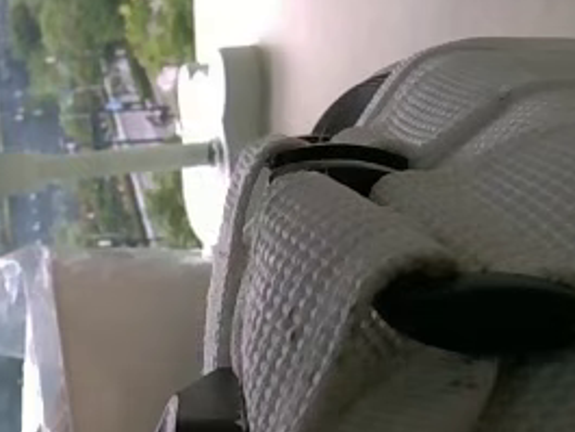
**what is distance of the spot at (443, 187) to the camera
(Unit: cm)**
About 9 centimetres.

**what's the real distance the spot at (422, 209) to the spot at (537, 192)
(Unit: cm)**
About 1 centimetre.

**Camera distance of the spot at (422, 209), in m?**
About 0.08 metres.

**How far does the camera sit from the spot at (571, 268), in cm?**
About 7 centimetres.

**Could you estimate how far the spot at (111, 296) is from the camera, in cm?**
About 41 centimetres.

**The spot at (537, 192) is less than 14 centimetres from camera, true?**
Yes.

